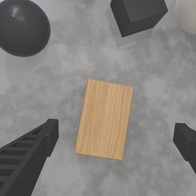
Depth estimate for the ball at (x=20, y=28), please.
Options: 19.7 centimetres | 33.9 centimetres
19.7 centimetres
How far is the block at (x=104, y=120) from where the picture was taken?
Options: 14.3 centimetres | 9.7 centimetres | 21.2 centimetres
21.2 centimetres
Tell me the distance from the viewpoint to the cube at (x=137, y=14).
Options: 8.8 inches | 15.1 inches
8.8 inches
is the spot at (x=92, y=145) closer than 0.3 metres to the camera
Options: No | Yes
Yes
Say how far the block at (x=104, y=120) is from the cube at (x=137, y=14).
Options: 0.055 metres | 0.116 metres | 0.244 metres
0.116 metres
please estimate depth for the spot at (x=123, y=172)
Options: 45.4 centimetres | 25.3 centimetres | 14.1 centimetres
25.3 centimetres
